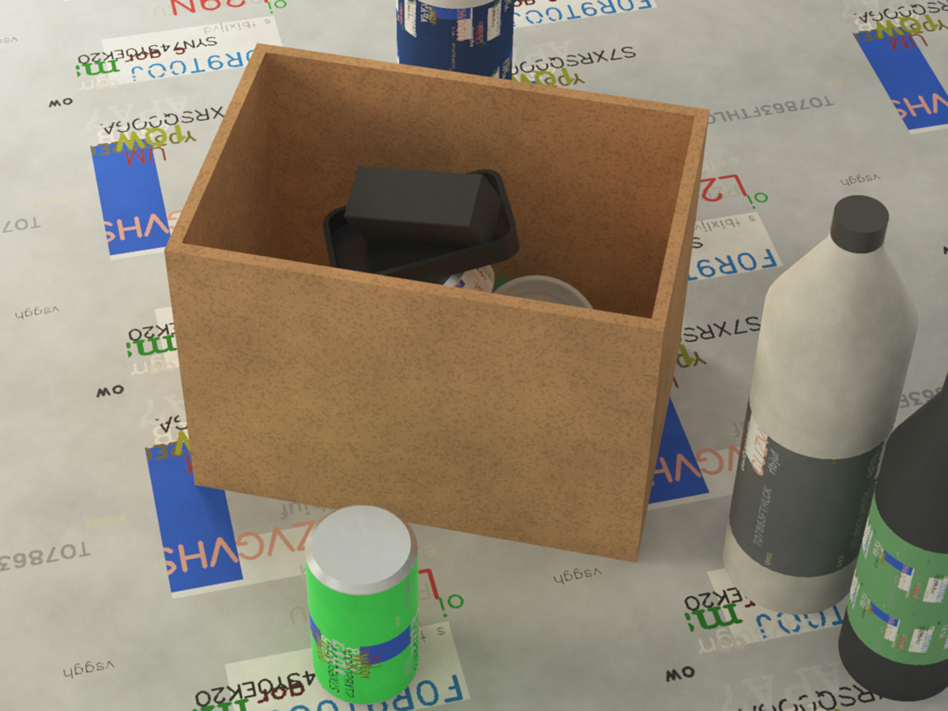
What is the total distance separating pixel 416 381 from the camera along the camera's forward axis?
1285 millimetres

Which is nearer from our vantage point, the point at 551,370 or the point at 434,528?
the point at 551,370

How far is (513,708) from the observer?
129.2 centimetres

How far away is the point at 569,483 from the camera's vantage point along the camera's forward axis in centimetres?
132.4

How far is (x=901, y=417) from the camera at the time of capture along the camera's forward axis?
4.784 feet

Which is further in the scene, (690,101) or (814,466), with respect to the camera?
(690,101)

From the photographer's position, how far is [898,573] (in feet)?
3.990

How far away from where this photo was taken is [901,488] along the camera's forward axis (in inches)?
46.20

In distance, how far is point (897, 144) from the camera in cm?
165.2

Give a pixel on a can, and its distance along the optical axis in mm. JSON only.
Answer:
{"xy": [363, 603], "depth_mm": 1210}

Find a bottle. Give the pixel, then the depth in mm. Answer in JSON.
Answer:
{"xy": [819, 415], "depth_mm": 1203}

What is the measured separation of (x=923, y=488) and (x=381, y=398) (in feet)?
1.116

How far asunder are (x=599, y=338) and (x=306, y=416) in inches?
8.48

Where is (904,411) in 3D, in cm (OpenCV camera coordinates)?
(30.0, 3.9, 146.2)

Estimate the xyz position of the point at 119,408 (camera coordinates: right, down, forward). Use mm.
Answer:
(-246, 36, 1454)

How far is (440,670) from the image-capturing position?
1310mm

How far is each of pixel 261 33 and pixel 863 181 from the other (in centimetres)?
50.7

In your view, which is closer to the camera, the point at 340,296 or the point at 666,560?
the point at 340,296

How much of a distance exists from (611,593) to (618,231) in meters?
0.248
